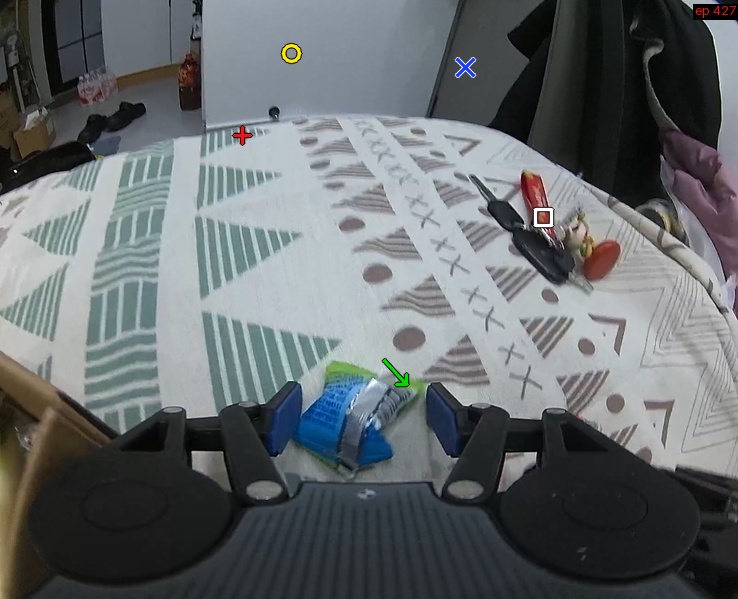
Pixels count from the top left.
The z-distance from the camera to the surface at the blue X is 102.4 centimetres.
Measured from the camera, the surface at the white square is 26.7 centimetres away.
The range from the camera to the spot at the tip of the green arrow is 16.9 centimetres.
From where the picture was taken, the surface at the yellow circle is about 95.0 centimetres away.
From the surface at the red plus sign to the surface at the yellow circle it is 97.8 centimetres.
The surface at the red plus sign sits 30.2 centimetres from the camera.
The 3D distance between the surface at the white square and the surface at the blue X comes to 114.3 centimetres.
